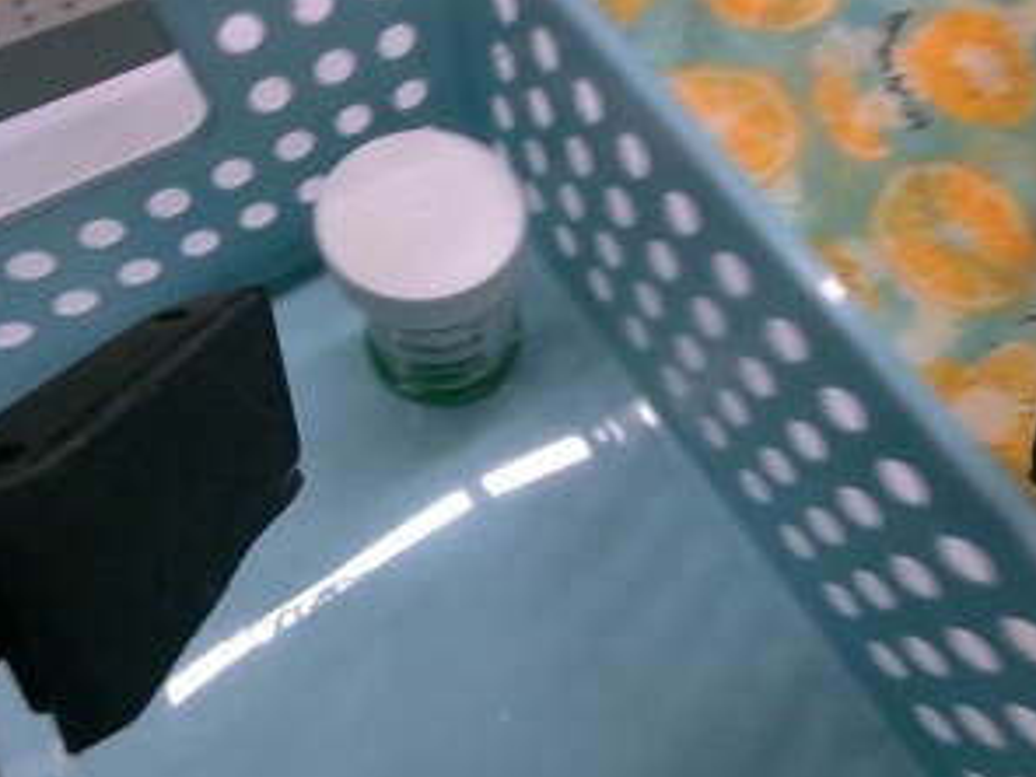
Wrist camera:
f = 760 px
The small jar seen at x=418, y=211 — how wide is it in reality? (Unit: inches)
1.4 in or so.
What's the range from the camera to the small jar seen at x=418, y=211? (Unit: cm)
The camera is 14.8 cm from the small jar seen at x=418, y=211.
